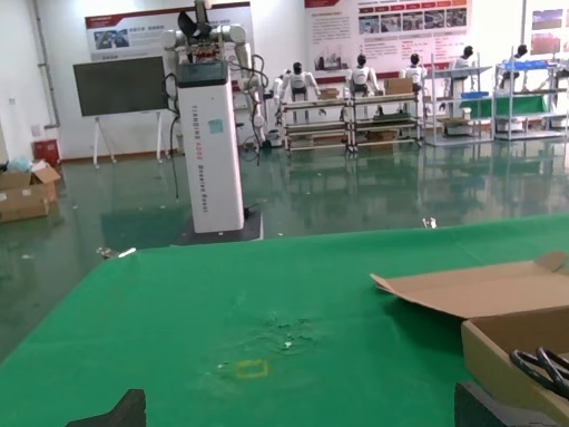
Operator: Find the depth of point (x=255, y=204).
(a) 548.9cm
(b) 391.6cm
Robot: (b)
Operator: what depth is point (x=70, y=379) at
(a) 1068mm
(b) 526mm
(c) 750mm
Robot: (b)
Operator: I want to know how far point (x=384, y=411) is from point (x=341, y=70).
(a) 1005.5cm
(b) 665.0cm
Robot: (b)
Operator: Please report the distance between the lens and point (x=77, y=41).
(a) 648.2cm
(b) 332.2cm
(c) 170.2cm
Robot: (a)
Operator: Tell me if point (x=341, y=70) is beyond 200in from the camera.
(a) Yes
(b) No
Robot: (a)
